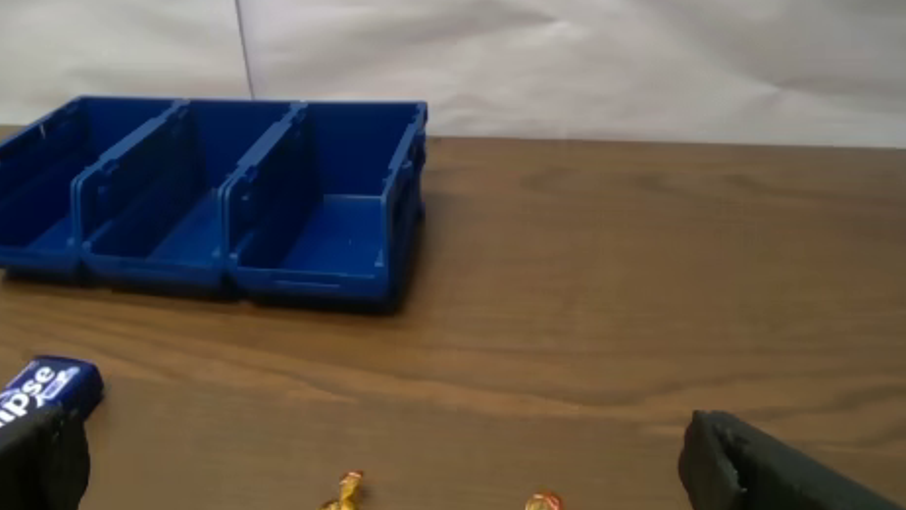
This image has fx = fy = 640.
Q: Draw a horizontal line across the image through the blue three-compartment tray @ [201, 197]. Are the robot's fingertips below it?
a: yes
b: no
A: a
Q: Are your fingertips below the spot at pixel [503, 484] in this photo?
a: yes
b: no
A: b
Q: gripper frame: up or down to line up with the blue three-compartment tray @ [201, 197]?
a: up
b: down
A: b
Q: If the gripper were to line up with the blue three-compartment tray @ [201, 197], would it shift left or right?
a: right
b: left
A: b
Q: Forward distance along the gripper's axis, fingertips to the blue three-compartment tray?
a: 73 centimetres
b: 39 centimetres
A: b
